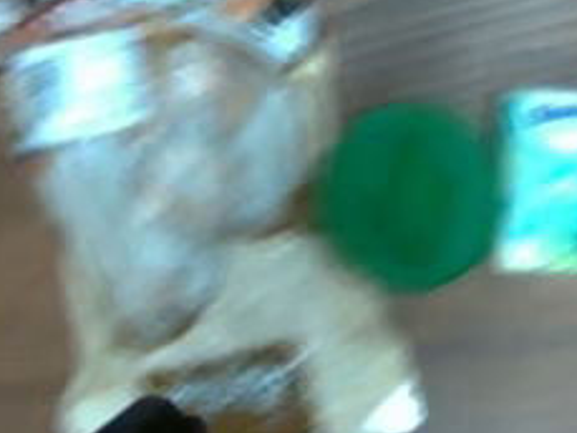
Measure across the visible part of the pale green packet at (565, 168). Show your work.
Actual size ≈ 7.3 cm
Edge pixels: (562, 270), (568, 91)
Size in pixels = √((568 − 562)² + (270 − 91)²) = 179 px
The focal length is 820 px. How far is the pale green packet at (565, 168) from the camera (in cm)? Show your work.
Depth = focal length × actual size ÷ size in pixels = 820 × 7.3 ÷ 179 = 33.4 cm
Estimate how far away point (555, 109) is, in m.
0.33
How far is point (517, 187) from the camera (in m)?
0.33
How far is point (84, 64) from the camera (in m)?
0.34
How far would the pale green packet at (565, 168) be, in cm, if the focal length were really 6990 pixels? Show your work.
Depth = focal length × actual size ÷ size in pixels = 6990 × 7.3 ÷ 179 = 285.1 cm
